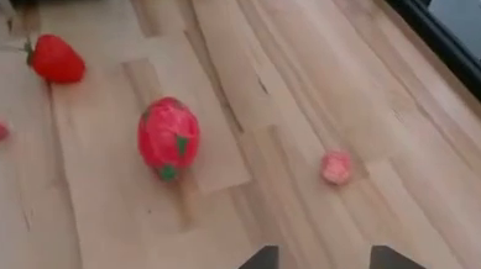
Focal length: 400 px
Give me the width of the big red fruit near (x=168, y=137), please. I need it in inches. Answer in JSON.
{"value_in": 2}

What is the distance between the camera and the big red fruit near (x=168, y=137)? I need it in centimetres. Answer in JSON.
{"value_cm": 29}

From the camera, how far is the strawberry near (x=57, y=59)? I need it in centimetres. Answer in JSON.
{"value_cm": 35}

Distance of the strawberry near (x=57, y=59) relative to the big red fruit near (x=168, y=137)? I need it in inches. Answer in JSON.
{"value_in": 6}

